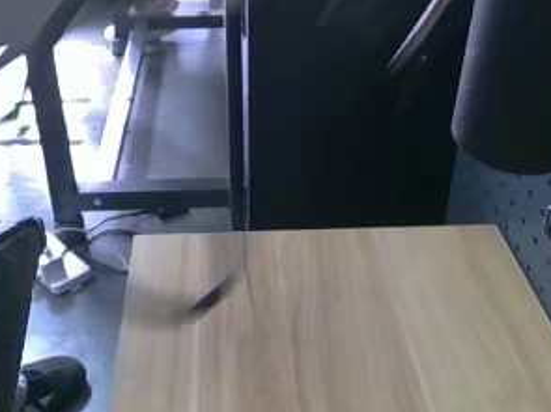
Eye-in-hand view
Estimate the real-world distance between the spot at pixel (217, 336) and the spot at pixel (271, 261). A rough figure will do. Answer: They're about 9 cm apart.
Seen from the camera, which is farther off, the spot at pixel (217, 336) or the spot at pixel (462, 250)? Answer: The spot at pixel (462, 250) is deeper.
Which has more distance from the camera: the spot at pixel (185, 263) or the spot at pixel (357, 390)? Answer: I think the spot at pixel (185, 263).
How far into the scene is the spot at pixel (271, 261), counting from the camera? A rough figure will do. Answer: Estimated at 56 cm.
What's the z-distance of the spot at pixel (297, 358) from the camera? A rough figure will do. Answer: The depth is 47 cm.
